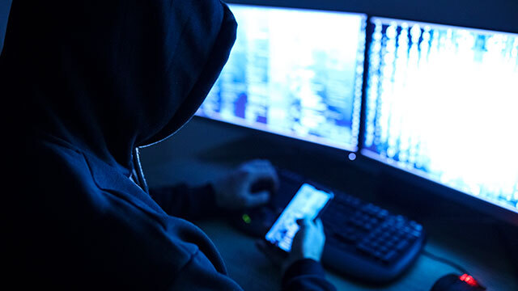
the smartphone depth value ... 5 ft.
